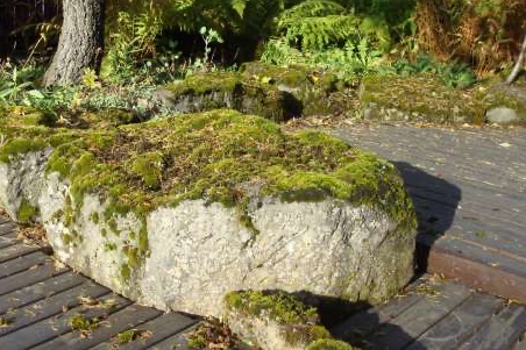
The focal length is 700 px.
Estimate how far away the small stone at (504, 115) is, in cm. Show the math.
Edge pixels: (486, 116), (517, 114)
Real size ≈ 31.7 cm
Size in pixels = √((517 − 486)² + (116 − 114)²) = 31 px
Distance from the camera = focal length × real size / size in pixels = 700 × 31.7 / 31 = 715.8 cm
